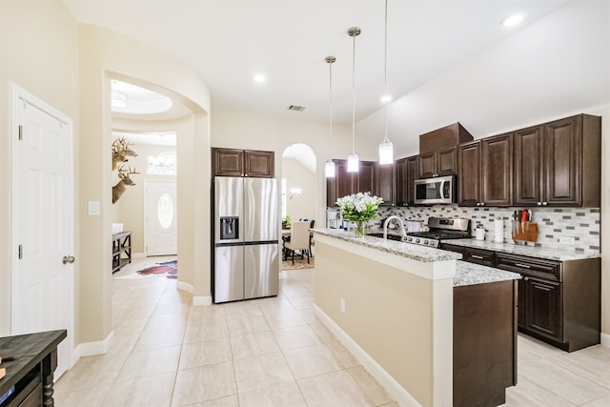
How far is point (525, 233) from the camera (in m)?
3.326
